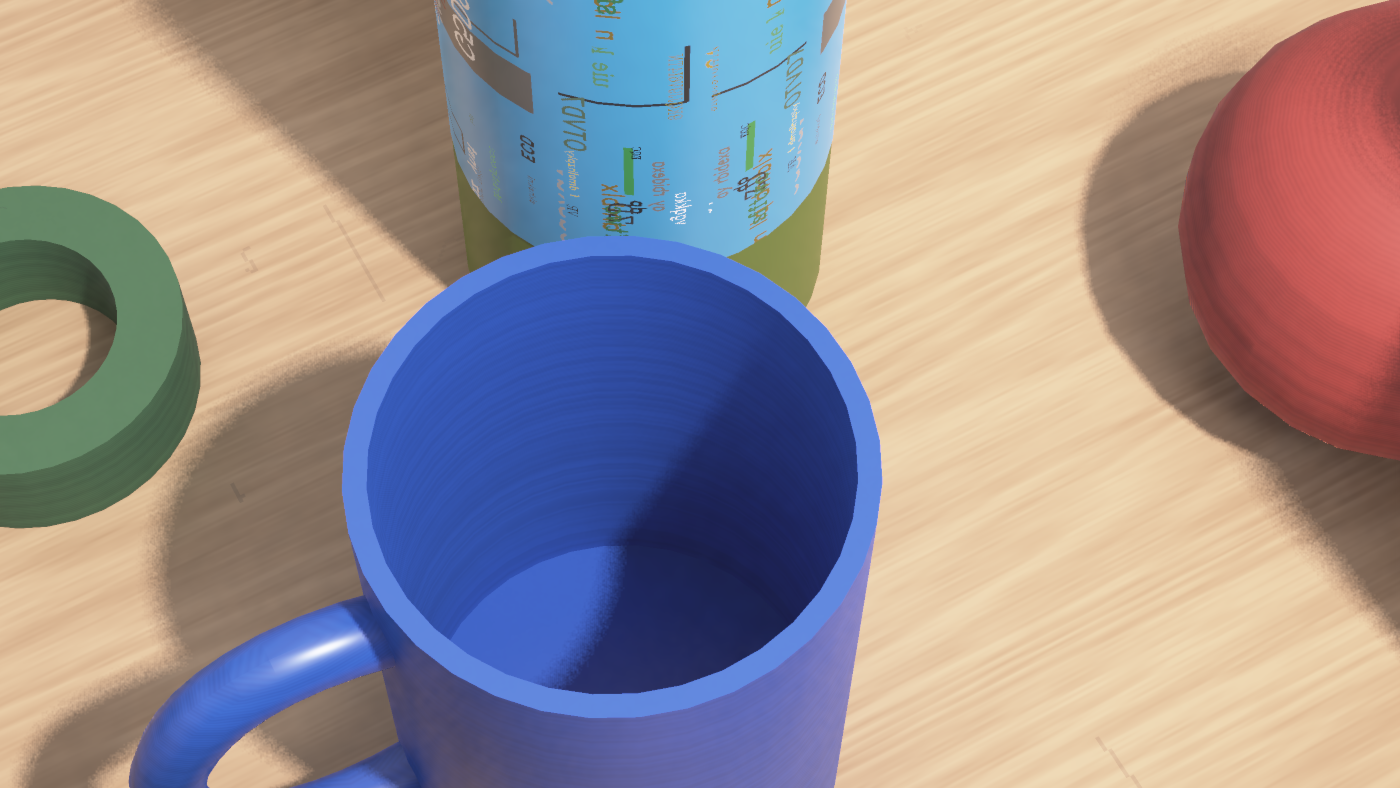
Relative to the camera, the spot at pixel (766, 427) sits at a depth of 37.0 cm.
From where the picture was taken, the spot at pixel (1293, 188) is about 39.2 cm away.
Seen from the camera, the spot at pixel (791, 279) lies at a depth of 42.9 cm.
